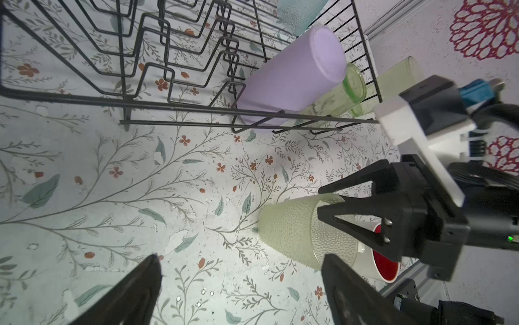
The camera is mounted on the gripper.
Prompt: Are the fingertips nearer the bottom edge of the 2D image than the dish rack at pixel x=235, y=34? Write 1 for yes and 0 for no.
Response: 1

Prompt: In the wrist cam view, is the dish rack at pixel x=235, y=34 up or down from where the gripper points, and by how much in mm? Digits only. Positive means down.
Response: -133

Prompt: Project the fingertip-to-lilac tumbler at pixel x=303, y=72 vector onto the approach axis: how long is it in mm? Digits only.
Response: 144

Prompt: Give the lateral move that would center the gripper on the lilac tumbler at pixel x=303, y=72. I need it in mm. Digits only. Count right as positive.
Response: 64

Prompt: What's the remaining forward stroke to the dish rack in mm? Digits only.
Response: 343

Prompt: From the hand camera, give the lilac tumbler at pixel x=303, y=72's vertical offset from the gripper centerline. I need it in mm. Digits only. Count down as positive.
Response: -80

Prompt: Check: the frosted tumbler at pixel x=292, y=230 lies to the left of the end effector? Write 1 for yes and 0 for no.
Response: 0

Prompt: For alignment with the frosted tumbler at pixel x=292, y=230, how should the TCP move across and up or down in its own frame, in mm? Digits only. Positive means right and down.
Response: 57, 71

